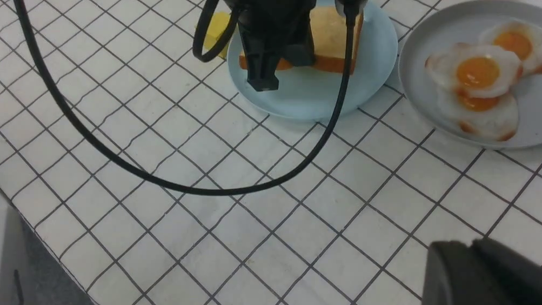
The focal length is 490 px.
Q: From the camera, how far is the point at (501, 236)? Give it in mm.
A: Around 422 millimetres.
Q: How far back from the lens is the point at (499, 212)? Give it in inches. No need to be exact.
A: Maybe 17 inches.
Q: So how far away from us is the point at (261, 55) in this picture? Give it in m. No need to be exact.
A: 0.44 metres or so.
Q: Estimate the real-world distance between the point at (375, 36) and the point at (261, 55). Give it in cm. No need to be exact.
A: They're about 18 centimetres apart.
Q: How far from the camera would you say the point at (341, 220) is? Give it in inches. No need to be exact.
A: I'd estimate 18 inches.
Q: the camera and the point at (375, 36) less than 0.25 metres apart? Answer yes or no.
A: no
